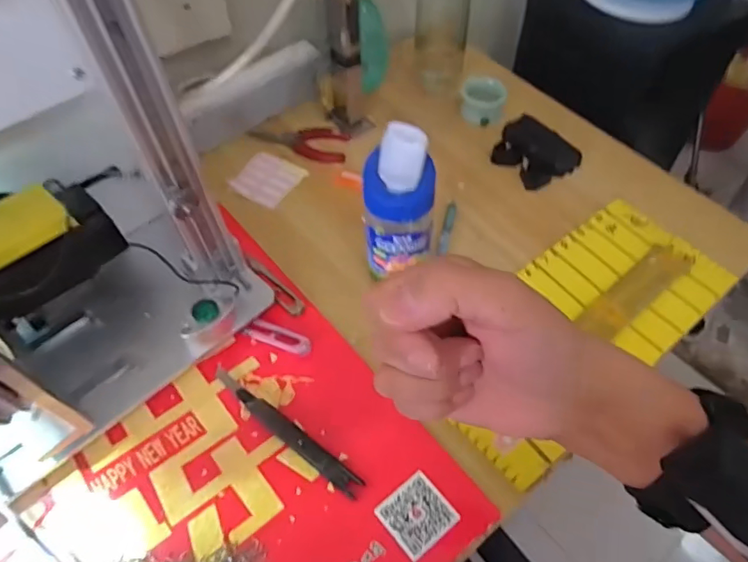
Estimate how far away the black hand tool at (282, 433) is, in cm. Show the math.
Edges: (216, 372), (356, 490)
Actual size across the view ≈ 16.4 cm
Size in pixels = √((356 − 216)² + (490 − 372)²) = 183 px
Focal length ≈ 510 px
Depth = focal length × actual size ÷ size in pixels = 510 × 16.4 ÷ 183 = 45.7 cm
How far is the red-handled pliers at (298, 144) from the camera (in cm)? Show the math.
Edges: (247, 135), (348, 136)
Actual size across the view ≈ 13.1 cm
Size in pixels = √((348 − 247)² + (136 − 135)²) = 101 px
Depth = focal length × actual size ÷ size in pixels = 510 × 13.1 ÷ 101 = 66.1 cm
